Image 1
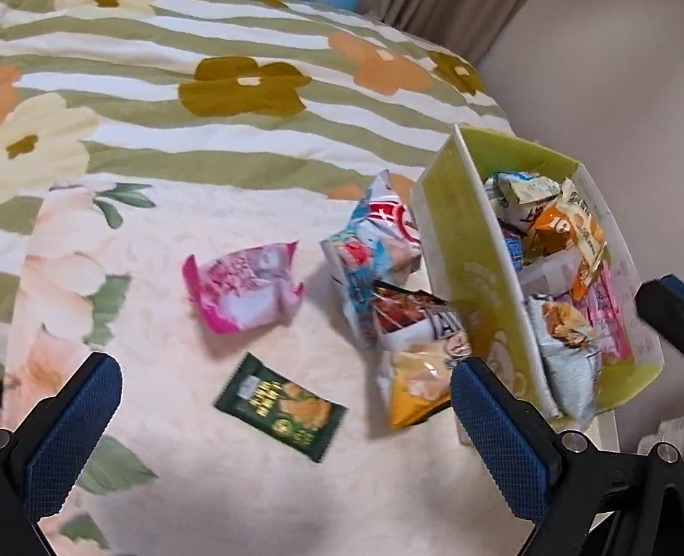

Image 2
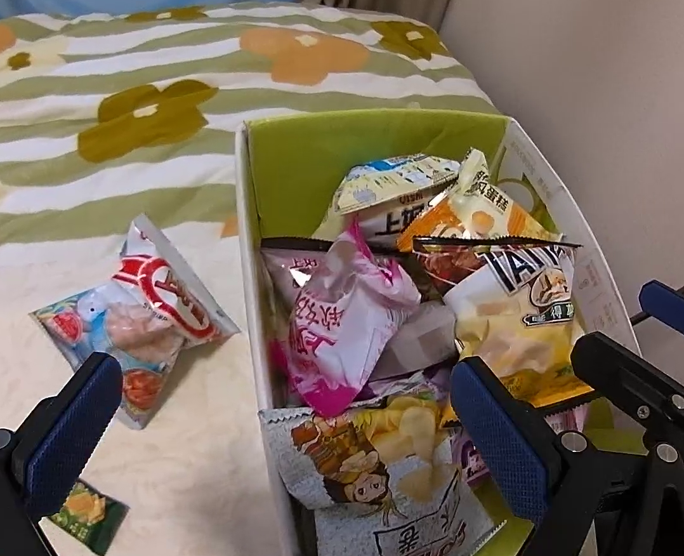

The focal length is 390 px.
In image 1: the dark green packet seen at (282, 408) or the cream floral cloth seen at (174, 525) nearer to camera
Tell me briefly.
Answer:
The cream floral cloth, it seems.
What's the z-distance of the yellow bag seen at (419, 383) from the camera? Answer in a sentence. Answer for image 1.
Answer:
The depth is 0.295 m.
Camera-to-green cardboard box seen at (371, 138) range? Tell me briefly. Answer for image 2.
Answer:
Maybe 0.309 m.
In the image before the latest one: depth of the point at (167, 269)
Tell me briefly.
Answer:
Around 0.323 m.
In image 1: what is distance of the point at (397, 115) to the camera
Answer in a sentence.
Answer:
It's about 0.895 m away.
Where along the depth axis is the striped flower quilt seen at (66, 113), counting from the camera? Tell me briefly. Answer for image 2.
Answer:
0.616 m or so.
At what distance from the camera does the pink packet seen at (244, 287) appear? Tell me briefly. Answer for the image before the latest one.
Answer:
0.295 m, roughly.
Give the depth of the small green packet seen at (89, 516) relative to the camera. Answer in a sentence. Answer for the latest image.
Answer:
The camera is 0.208 m from the small green packet seen at (89, 516).
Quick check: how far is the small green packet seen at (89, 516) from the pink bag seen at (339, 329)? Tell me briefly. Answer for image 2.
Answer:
roughly 0.240 m
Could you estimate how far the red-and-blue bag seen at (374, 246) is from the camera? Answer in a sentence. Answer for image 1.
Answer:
I'd say 0.321 m.
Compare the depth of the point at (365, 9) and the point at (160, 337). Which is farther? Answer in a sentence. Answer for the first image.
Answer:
The point at (365, 9), it's more distant.
